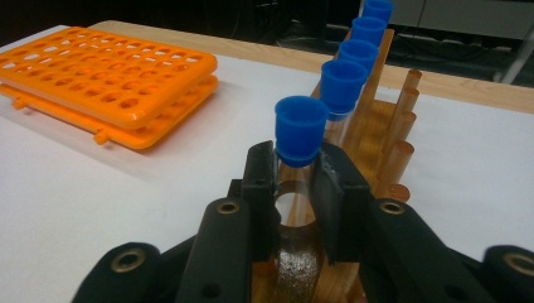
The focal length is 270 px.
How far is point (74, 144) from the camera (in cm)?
26.9
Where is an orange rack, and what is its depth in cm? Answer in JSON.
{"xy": [117, 85], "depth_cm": 25.2}
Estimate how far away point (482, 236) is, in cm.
18.2
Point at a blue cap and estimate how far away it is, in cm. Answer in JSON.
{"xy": [301, 111], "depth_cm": 7.9}
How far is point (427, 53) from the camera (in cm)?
169.0
